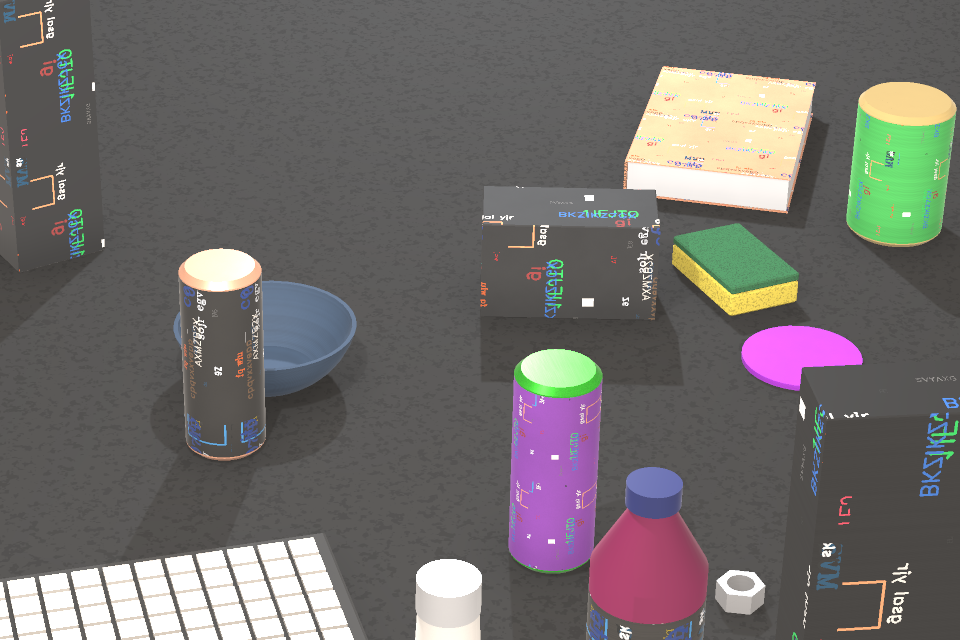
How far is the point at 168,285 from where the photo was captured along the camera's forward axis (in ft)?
6.037

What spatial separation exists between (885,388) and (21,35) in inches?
29.31

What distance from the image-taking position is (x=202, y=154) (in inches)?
80.11

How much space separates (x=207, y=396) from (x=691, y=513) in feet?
1.054

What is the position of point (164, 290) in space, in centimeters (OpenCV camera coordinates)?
(-23.3, -2.2, 183.3)

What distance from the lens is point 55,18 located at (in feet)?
5.829

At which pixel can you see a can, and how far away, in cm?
(900, 163), 187.8 cm

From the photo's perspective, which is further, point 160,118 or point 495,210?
point 160,118

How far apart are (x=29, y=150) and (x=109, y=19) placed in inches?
19.34

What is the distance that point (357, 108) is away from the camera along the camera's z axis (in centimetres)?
212.0

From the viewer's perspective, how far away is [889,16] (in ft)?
7.621

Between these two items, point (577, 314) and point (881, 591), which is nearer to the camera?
point (881, 591)

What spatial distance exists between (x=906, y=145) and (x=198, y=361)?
23.39 inches

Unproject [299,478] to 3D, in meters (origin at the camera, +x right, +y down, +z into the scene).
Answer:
(-0.118, 0.103, 1.617)

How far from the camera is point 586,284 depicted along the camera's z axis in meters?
1.794

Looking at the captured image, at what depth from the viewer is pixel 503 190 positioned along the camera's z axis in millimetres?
1819

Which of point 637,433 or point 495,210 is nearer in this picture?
point 637,433

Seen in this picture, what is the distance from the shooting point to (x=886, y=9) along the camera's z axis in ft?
7.670

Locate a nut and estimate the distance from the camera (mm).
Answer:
(740, 592), 1493 mm
